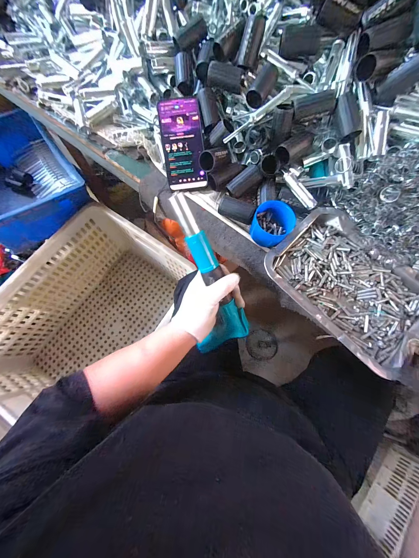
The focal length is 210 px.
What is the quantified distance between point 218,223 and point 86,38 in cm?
53.4

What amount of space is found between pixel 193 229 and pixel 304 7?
0.441 m

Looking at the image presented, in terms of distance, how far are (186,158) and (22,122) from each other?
0.774m

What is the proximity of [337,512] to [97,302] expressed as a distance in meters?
0.981

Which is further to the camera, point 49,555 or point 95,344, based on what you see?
point 95,344

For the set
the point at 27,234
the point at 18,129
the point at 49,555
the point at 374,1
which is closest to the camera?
the point at 49,555

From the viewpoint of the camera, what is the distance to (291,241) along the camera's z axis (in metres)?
0.368

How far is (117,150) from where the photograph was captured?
0.448 meters

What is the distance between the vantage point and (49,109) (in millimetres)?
471

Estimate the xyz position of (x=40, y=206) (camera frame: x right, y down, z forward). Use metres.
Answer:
(-0.490, -0.211, 0.619)

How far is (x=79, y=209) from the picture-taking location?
0.694 meters

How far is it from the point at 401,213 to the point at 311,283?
19.1 centimetres

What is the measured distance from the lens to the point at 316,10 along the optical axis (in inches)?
14.45

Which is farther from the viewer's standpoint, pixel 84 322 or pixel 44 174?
pixel 84 322

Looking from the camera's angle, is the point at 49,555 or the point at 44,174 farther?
the point at 44,174

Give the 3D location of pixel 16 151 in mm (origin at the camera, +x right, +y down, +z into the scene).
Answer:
(-698, -462, 771)

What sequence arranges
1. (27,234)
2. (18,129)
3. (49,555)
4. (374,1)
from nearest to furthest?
1. (49,555)
2. (374,1)
3. (27,234)
4. (18,129)

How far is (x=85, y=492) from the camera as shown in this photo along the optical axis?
0.229 m

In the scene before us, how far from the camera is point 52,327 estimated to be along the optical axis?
89.0 cm

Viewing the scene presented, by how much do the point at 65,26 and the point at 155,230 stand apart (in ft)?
1.705

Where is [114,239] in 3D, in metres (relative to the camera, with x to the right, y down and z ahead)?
(-0.409, -0.170, 0.922)

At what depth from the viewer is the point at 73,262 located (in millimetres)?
786

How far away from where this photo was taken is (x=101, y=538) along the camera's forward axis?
0.741 ft
